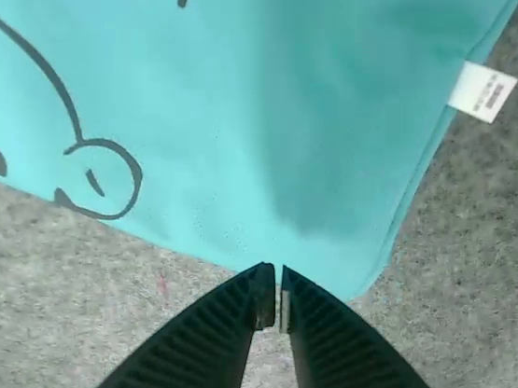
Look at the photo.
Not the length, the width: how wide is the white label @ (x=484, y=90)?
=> 0.017 m.
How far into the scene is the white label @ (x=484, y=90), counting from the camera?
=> 0.144 m.
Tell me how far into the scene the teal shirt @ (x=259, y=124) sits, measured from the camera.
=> 0.154 m.
